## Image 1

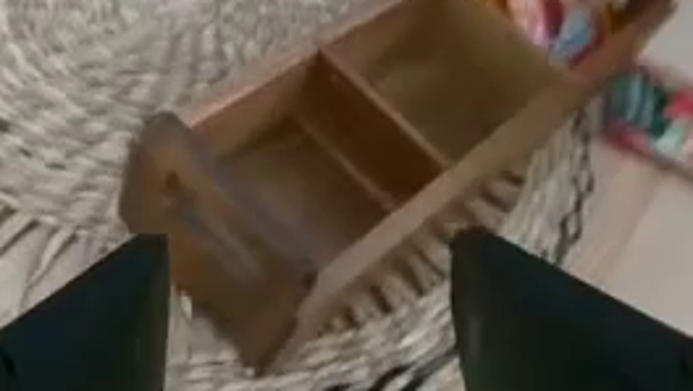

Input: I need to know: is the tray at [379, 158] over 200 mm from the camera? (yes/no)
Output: Yes.
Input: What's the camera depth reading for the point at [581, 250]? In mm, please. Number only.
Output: 363
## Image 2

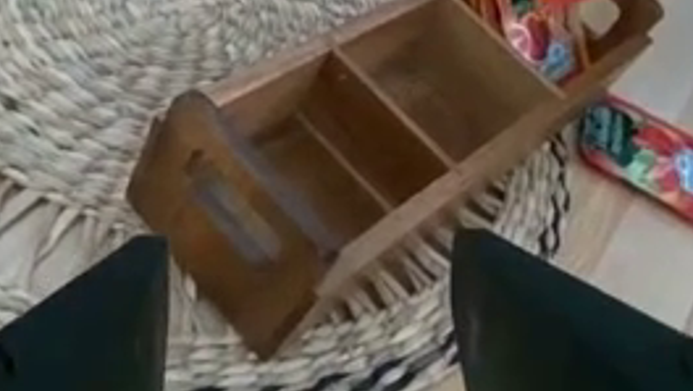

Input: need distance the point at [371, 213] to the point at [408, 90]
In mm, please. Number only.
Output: 72
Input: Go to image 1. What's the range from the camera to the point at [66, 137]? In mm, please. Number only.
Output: 309
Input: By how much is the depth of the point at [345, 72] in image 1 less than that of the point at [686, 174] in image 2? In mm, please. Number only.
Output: 143
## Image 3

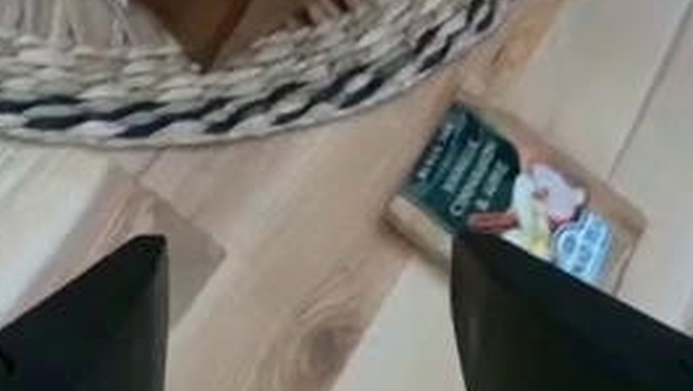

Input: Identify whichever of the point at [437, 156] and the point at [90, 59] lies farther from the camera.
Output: point at [437, 156]
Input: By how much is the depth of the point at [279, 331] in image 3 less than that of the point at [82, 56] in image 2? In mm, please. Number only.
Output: 98
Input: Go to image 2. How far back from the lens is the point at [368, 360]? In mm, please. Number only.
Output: 307
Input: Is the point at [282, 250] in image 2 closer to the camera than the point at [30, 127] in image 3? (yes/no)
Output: No.
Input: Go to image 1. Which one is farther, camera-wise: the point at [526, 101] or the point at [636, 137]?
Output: point at [636, 137]
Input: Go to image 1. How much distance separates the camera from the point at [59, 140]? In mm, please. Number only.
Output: 308
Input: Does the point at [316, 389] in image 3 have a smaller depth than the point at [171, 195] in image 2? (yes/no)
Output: Yes.
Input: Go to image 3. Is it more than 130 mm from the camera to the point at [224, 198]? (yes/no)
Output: Yes.
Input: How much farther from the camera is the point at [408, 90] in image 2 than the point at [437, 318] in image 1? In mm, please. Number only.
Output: 59
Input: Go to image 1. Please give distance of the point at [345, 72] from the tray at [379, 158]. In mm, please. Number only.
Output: 35
